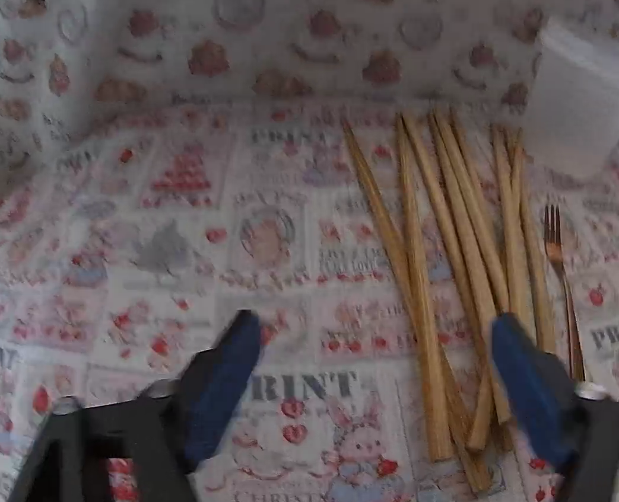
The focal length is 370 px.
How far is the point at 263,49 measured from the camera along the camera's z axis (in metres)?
0.232

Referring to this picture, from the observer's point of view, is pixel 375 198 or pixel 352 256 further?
pixel 375 198

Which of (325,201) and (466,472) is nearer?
(466,472)

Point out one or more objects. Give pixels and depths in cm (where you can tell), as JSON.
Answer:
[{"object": "clear plastic cup", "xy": [581, 101]}, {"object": "copper fork", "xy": [557, 262], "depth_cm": 17.2}]

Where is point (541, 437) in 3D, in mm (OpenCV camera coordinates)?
(49, 44, 62)

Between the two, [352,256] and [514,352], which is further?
[352,256]

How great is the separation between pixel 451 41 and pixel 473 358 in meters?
0.232

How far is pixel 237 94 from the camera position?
0.260 meters

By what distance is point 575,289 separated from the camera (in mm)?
160

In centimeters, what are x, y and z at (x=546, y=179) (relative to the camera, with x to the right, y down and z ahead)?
(16.9, -5.0, 21.8)

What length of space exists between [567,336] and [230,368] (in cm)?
15.6

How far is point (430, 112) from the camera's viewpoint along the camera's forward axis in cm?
26.1

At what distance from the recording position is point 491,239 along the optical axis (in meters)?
0.180

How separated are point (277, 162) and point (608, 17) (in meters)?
0.323

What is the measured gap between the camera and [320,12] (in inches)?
8.36

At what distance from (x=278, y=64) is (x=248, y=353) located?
0.218 meters

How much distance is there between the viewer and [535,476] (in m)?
0.105

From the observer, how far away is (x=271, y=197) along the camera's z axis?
0.202 m
